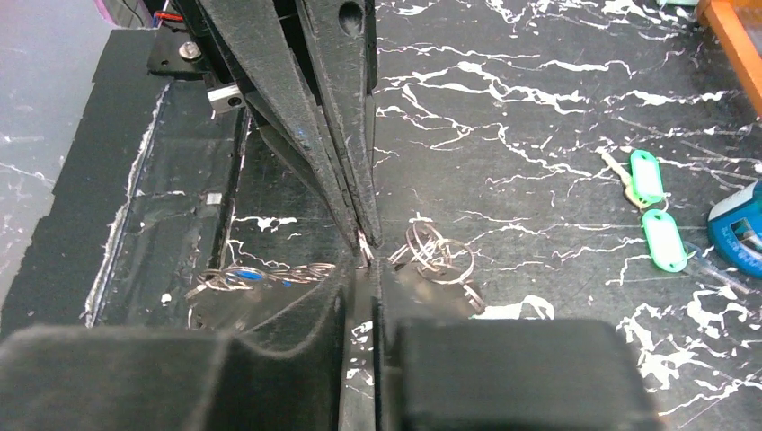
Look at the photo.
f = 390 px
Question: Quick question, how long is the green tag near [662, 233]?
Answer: ~49 mm

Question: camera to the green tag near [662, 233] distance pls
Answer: ~276 mm

